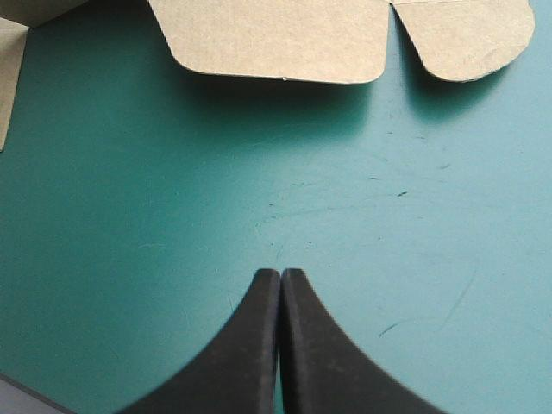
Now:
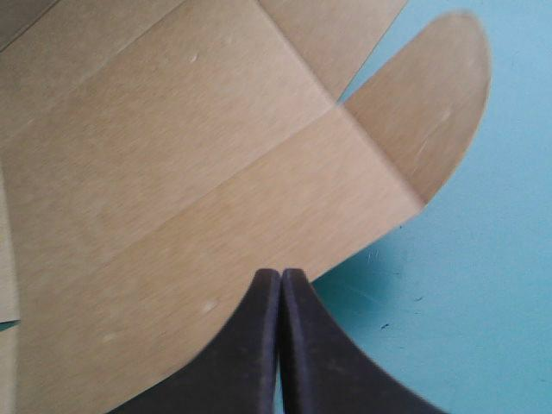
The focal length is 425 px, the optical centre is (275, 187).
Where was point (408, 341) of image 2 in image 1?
[424, 215]
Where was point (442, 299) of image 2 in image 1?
[470, 170]
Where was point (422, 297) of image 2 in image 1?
[446, 166]
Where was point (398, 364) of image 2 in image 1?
[410, 238]
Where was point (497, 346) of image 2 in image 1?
[528, 223]
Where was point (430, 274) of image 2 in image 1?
[459, 141]
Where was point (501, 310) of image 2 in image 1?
[539, 185]
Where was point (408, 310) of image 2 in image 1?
[428, 180]
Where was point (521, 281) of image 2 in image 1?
out of view
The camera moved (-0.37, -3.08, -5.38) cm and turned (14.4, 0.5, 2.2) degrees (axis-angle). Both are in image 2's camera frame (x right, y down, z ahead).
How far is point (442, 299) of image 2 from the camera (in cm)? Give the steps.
Same point in image 1: (470, 170)
Lens distortion: small
Corrected for the turn = (470, 170) rotated by (-14.4, -0.5, -2.2) degrees = (471, 270)
Disparity in x = 471 - 442 = 29 px
Pixels from centre = 471 - 275 = 196 px
Depth = (focal length × move right - pixels from centre × move ahead) / disparity = (425 × (-0.37) - 196 × (-5.38)) / 29 = (-157.25 - (-1054.48)) / 29 = 897.23 / 29 = 30.9 cm
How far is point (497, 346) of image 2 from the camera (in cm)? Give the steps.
Same point in image 1: (528, 223)
Lens distortion: small
Corrected for the turn = (528, 223) rotated by (-14.4, -0.5, -2.2) degrees = (539, 324)
Disparity in x = 539 - 497 = 42 px
Pixels from centre = 539 - 275 = 264 px
Depth = (focal length × move right - pixels from centre × move ahead) / disparity = (425 × (-0.37) - 264 × (-5.38)) / 42 = (-157.25 - (-1420.32)) / 42 = 1263.07 / 42 = 30.1 cm
